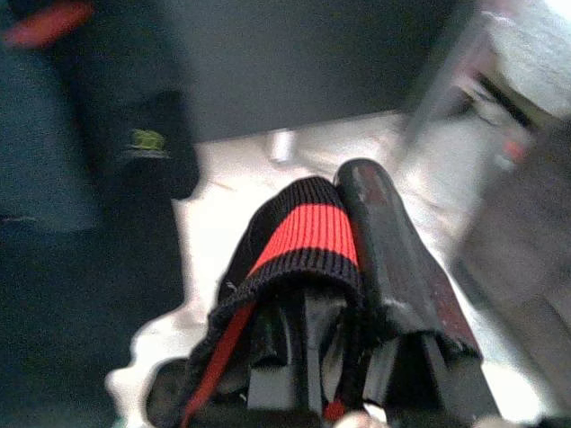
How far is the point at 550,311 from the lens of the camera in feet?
2.153

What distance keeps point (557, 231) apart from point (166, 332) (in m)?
0.743

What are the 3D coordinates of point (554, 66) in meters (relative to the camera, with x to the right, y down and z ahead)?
(0.841, -0.460, 1.122)

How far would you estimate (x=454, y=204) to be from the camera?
100.0 centimetres

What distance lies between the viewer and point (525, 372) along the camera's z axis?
0.790 meters

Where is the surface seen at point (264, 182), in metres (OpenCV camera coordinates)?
(-0.055, -0.085, 0.963)

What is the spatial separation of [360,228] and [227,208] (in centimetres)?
85.7

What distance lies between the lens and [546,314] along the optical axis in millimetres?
668

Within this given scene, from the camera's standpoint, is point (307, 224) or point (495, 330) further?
point (495, 330)

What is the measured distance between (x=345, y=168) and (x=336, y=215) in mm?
24

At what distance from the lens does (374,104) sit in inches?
32.74

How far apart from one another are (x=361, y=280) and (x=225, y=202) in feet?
2.855

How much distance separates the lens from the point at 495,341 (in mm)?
818

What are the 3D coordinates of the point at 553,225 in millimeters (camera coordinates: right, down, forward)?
(454, 19, 610)

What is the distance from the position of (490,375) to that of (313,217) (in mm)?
903

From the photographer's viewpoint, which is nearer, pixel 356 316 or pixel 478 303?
pixel 356 316

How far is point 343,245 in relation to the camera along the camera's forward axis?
60 mm

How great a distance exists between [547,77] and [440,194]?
57.5cm

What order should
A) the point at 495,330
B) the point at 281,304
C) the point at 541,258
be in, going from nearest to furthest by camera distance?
the point at 281,304 < the point at 541,258 < the point at 495,330

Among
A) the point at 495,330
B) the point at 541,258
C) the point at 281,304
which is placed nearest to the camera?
the point at 281,304

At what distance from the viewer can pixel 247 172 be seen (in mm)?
972

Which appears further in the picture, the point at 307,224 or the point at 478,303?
the point at 478,303

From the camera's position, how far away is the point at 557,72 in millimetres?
1118
